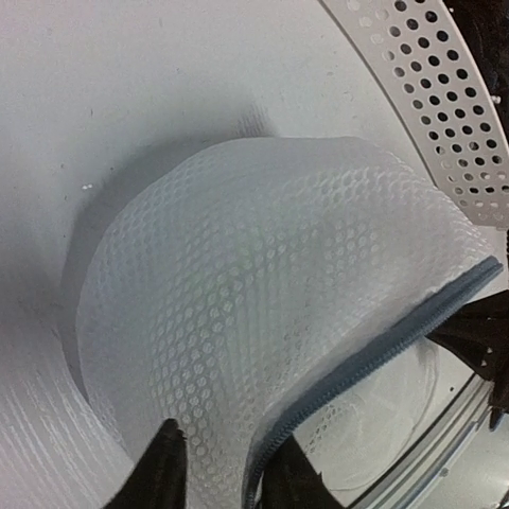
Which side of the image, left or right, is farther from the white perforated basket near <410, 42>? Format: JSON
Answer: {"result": "left"}
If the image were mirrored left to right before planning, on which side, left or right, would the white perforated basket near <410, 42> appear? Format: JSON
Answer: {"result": "left"}
